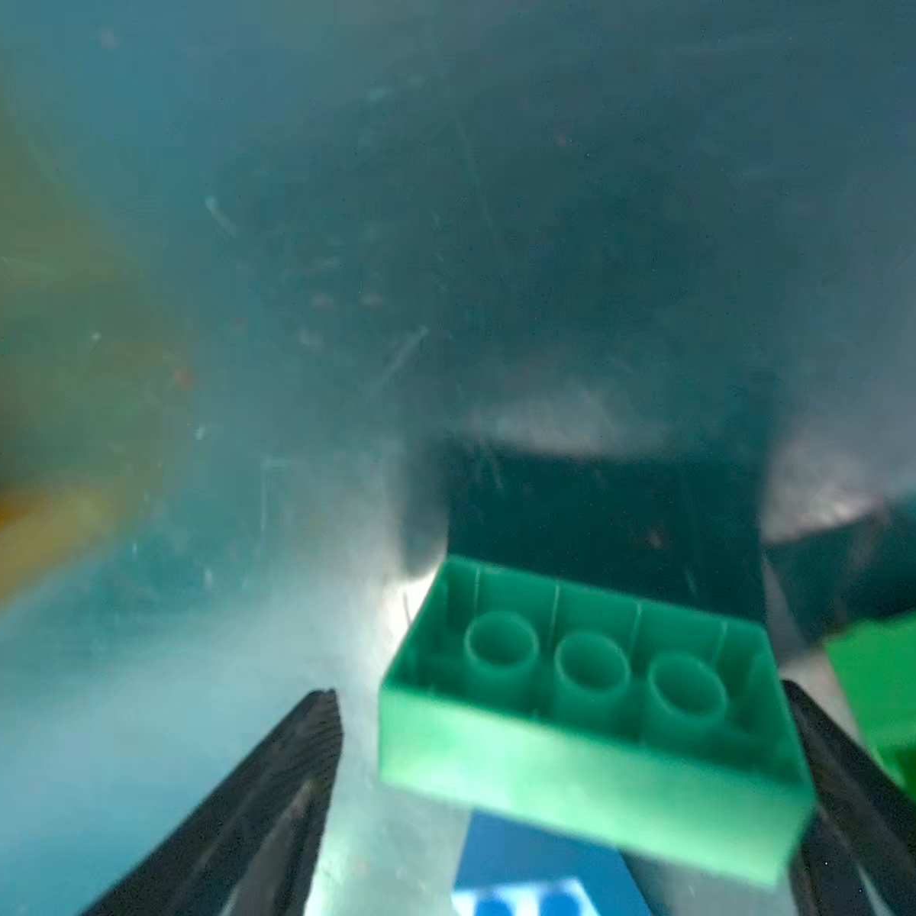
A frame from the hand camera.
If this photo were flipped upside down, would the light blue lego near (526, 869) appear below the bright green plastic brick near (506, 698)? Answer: no
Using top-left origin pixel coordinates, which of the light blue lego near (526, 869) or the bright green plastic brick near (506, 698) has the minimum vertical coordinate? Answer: the bright green plastic brick
